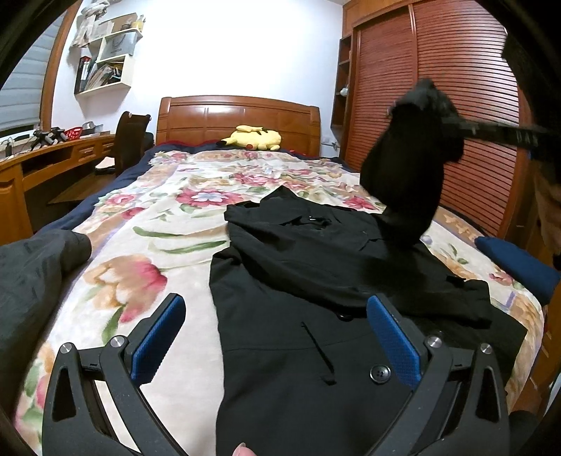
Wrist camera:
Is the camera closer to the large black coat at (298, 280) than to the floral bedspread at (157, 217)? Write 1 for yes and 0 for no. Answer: 1
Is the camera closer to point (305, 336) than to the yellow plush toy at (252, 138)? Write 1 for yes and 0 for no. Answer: 1
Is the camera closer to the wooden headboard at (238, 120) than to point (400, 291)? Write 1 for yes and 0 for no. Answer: 0
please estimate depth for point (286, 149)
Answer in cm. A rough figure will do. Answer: Around 165 centimetres.
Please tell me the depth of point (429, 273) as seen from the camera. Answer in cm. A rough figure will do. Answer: Point (429, 273) sits about 34 centimetres away.
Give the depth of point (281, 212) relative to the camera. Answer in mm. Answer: Looks like 511 millimetres.
